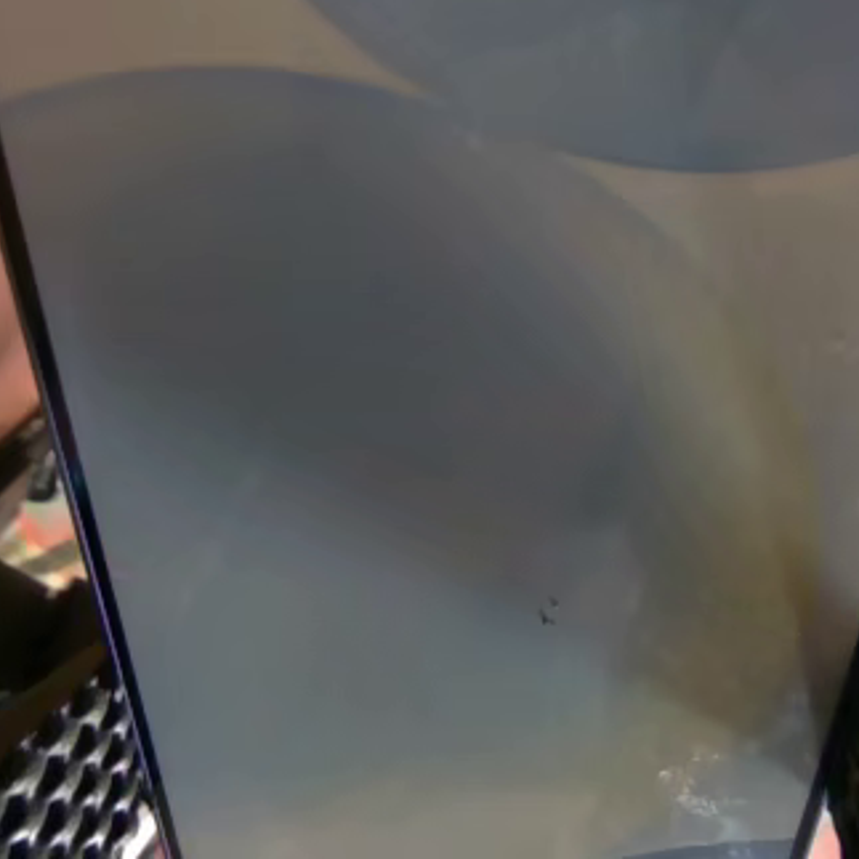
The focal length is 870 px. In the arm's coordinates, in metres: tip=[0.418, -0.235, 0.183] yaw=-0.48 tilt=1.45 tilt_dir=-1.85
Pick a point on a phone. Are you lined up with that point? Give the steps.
Phone: at (506, 381)
Going straight down, the gripper lands at: (445, 687)
Gap right in the picture ≈ 0.036 m
Gap up in the picture ≈ 0.016 m
Picture right, in the arm's axes = (cos(yaw), sin(yaw)) = (cos(-0.48), sin(-0.48)) = (0.887, -0.462)
Picture up, in the arm's axes = (-sin(yaw), cos(yaw)) = (0.462, 0.887)
Move = gap right × picture right + gap up × picture up = 0.036 × (0.887, -0.462) + 0.016 × (0.462, 0.887) = (0.039, -0.002) m
New position = tip + move = (0.418, -0.235) + (0.039, -0.002) = (0.457, -0.237) m
Distance to move = √(0.039² + (-0.002)²) = 0.039 m
Lined up (within 0.02 m)? 0.039 ≥ 0.02, so no
